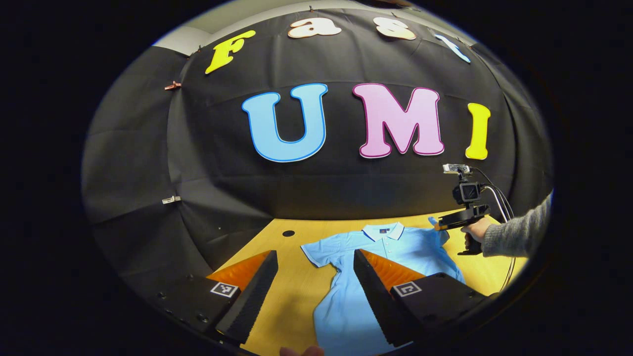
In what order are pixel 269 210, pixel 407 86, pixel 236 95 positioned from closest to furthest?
pixel 407 86
pixel 236 95
pixel 269 210

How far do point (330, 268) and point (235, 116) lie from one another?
2.287 feet

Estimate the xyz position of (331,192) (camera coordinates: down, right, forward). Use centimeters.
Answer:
(4.7, 6.4, 62.3)

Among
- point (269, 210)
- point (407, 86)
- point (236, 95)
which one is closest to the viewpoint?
point (407, 86)

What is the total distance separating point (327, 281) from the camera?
335mm

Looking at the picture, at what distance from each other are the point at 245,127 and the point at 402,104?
597 mm

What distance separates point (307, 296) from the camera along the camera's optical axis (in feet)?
0.928

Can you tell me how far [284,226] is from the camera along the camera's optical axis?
2.202ft

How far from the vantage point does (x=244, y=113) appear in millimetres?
523

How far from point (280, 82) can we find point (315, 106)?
184 mm

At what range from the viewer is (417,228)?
49.8cm

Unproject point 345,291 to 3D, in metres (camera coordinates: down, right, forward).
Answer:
(0.294, 0.073, 0.283)

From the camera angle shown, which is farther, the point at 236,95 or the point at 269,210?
the point at 269,210

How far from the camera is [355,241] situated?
1.699ft

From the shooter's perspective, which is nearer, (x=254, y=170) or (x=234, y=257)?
(x=234, y=257)

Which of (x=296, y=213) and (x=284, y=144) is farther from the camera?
(x=296, y=213)

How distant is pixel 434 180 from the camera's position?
51.8 centimetres

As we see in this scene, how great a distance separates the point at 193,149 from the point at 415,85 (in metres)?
1.009

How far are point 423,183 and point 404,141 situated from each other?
21.7 cm

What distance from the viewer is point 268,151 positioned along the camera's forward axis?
0.563m

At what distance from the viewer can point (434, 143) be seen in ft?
1.500

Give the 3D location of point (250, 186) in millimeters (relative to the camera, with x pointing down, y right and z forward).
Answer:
(25, -279, 646)

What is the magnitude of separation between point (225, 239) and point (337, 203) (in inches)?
23.62
